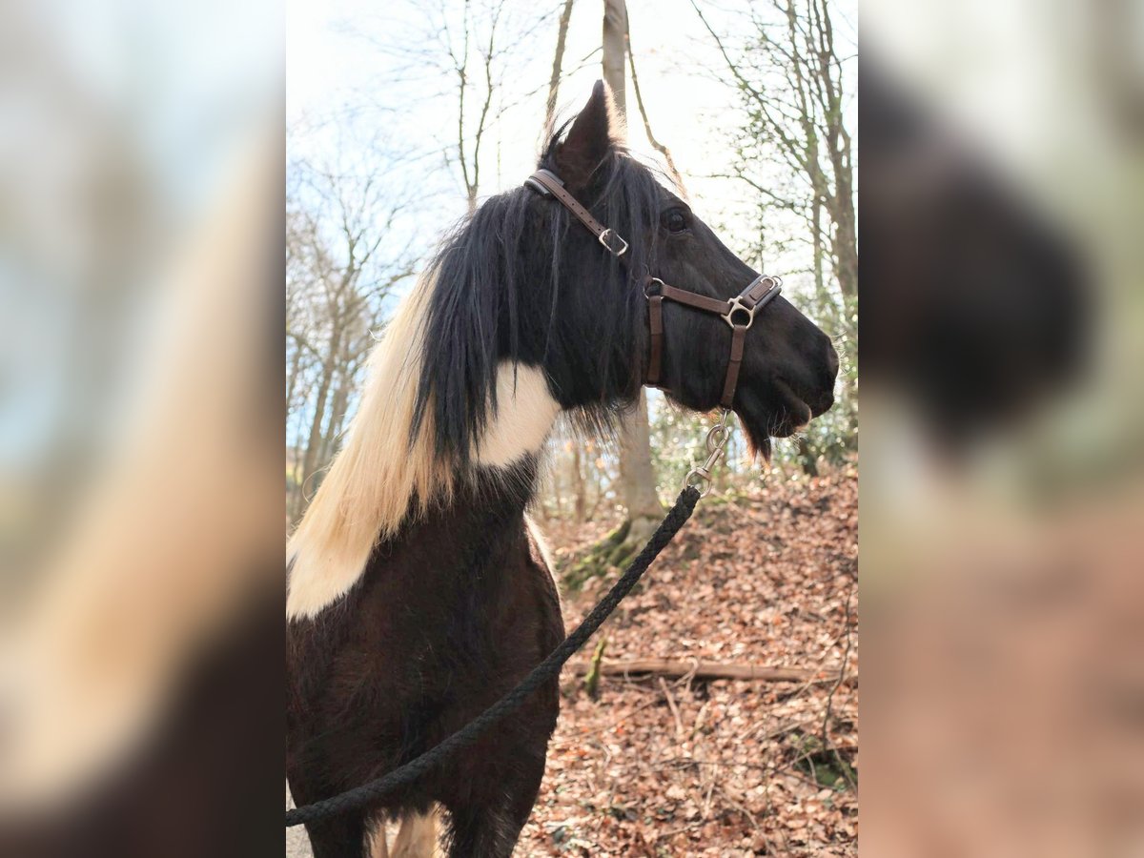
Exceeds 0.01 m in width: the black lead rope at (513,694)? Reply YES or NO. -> YES
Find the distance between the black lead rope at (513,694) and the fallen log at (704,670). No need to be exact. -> Around 2.6 m, point to point.
